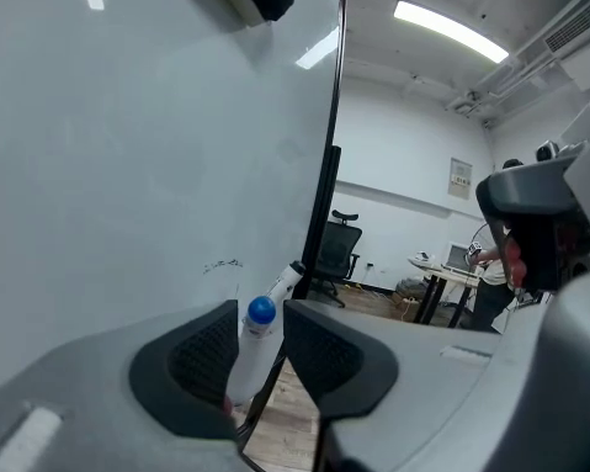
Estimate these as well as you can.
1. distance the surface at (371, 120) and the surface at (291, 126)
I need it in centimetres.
310.8 centimetres
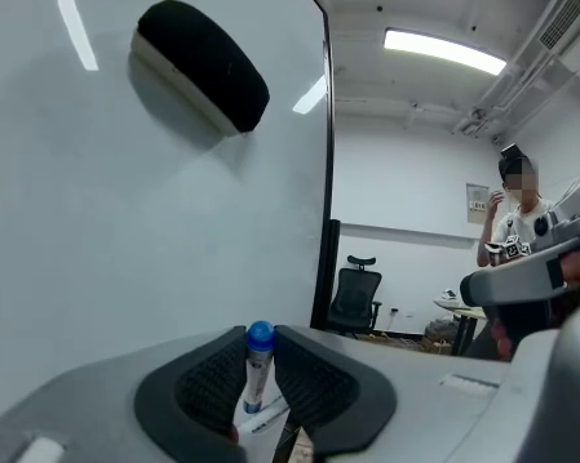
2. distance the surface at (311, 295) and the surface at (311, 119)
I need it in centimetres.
28.2 centimetres
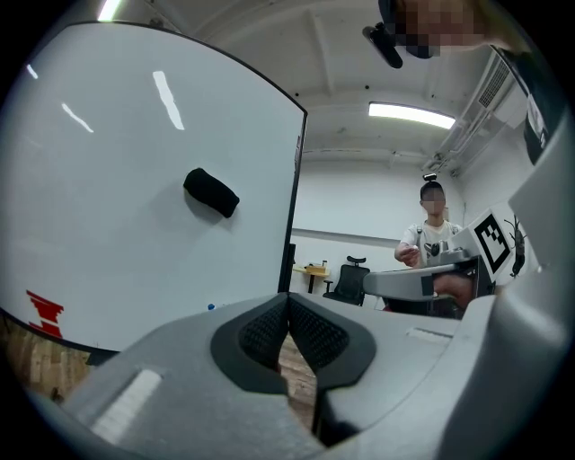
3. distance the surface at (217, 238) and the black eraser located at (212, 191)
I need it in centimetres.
10.7 centimetres
